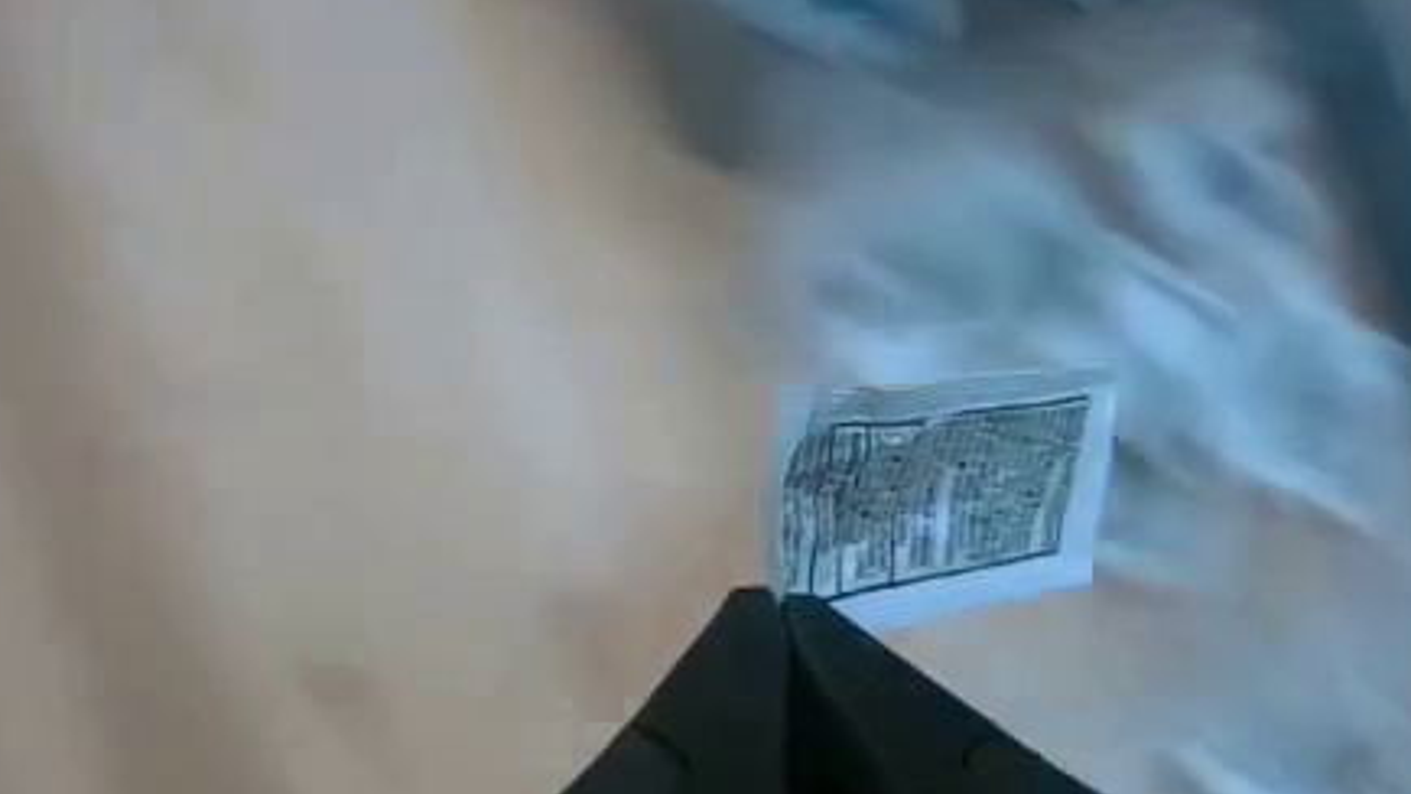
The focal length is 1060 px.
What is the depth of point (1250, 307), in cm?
27.7
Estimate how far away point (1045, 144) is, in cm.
28.0
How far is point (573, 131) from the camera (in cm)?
26.7
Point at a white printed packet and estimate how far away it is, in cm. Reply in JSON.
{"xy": [941, 486], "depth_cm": 27.0}
